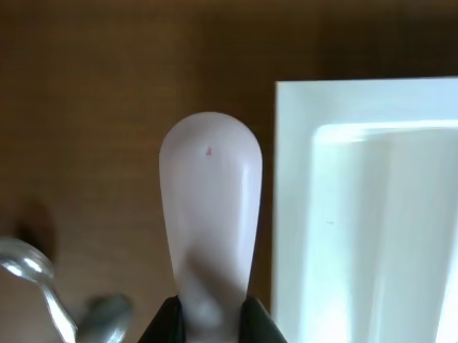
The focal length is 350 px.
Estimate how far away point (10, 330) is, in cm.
23.3
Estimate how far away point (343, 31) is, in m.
0.192
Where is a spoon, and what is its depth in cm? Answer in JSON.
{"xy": [104, 325], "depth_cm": 23.4}
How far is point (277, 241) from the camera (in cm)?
17.3
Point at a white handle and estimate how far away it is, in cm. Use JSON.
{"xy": [210, 154], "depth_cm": 7.4}
